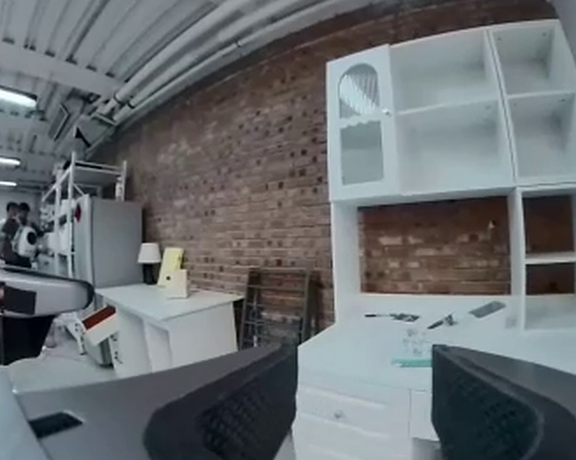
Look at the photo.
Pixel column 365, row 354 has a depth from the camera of 74.4 centimeters.
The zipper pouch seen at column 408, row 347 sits 66.9 centimeters from the camera.
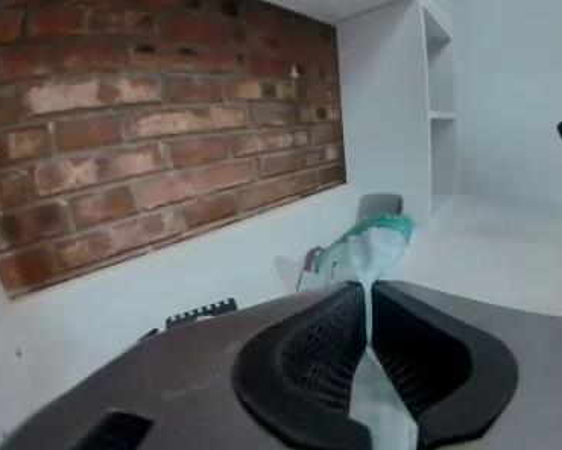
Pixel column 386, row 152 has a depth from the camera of 45.1 centimeters.
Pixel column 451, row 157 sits 53.3 centimeters from the camera.
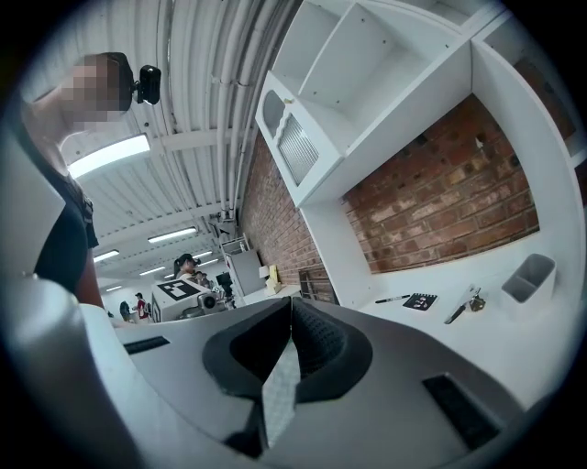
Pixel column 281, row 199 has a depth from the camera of 136.2 centimeters.
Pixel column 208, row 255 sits 408.6 centimeters from the camera.
